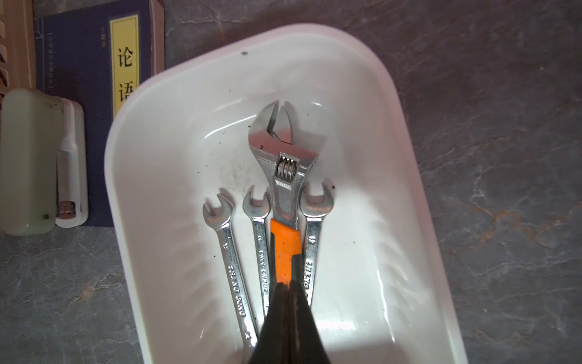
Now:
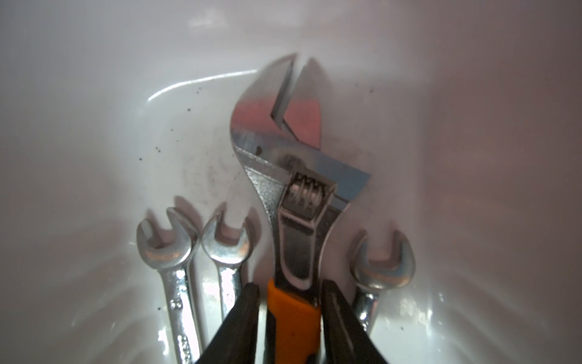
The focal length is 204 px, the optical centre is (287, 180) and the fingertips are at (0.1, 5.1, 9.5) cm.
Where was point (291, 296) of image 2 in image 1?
[283, 224]
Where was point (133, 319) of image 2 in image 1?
[201, 260]
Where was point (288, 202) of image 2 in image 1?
[278, 173]
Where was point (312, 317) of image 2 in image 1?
[294, 234]
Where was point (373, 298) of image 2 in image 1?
[320, 225]
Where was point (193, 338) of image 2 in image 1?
[236, 268]
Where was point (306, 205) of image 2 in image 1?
[287, 173]
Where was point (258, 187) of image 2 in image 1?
[264, 167]
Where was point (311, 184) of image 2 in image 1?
[288, 162]
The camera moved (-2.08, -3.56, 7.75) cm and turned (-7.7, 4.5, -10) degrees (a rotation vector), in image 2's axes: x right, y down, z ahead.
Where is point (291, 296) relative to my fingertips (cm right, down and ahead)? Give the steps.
Same point in image 1: (283, 224)
Lens distortion: small
With the camera's turn undone = (283, 224) rotated by (7.7, -4.5, 10) degrees = (262, 194)
Parallax in y = 194 − 296 = -102 px
Pixels from centre = 194 − 180 = 14 px
Depth = (focal length × move down − pixels from centre × move ahead) / parallax = (204 × (-3.56) − 14 × 7.75) / (-102) = (-726.24 − 108.5) / (-102) = -834.74 / (-102) = 8.2 cm
Right of the camera ≈ 0.2 cm
Down from the camera ≈ 4.3 cm
Offset = (right, down, depth) − fingertips = (0.2, 4.3, 8.2) − (0.1, 5.1, 9.5) = (0.1, -0.8, -1.3) cm
Between the fingers? maybe
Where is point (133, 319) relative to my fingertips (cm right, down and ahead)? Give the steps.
Same point in image 1: (201, 260)
Lens distortion: small
With the camera's turn undone = (201, 260) rotated by (7.7, -4.5, 10) degrees = (175, 215)
Parallax in y = 215 − 319 = -104 px
Pixels from centre = 215 − 180 = 35 px
Depth = (focal length × move down − pixels from centre × move ahead) / parallax = (204 × (-3.56) − 35 × 7.75) / (-104) = (-726.24 − 271.25) / (-104) = -997.49 / (-104) = 9.6 cm
Right of the camera ≈ -7.3 cm
Down from the camera ≈ 6.1 cm
Offset = (right, down, depth) − fingertips = (-7.3, 6.1, 9.6) − (0.1, 5.1, 9.5) = (-7.4, 1.0, 0.1) cm
Between the fingers? no
